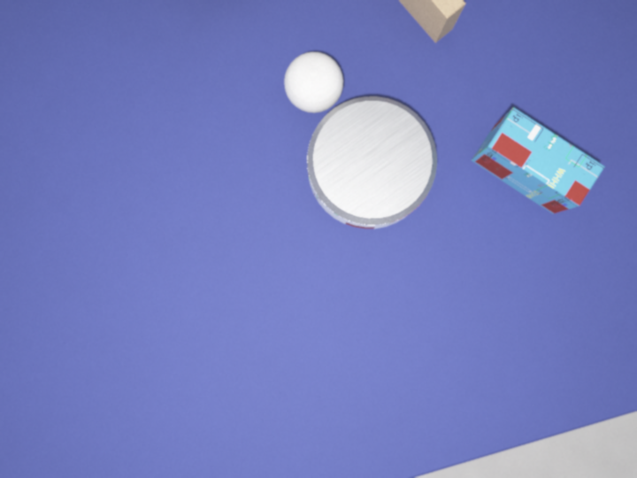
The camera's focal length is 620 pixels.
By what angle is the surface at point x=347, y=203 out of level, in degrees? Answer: 0
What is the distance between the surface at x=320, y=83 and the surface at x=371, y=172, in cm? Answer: 6.6
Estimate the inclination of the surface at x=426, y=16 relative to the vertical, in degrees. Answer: 0
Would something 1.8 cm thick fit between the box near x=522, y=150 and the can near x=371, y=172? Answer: Yes.
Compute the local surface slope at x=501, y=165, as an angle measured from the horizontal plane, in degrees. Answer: 90
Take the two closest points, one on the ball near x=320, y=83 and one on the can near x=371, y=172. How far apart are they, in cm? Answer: 0.5
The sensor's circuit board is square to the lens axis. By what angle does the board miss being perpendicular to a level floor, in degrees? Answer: 86
